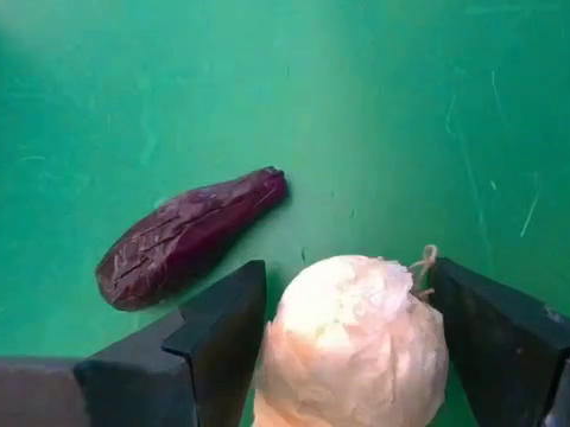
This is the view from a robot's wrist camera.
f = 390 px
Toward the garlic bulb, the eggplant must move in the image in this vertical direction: down.
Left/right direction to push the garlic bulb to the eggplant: left.
